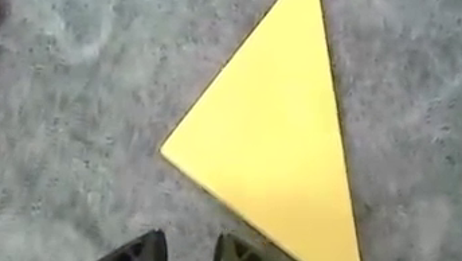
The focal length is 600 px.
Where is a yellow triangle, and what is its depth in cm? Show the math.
Location: (259, 139)
Edges: (169, 160), (341, 133)
Apparent span = sqrt((341 - 169)**2 + (160 - 133)**2) = 174 px
Actual span ~ 4.8 cm
Distance = focal length * actual span / apparent span = 600 * 4.8 / 174 = 16.6 cm
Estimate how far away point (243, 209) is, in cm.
16.2
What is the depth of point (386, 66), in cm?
18.0
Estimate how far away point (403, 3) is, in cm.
18.4
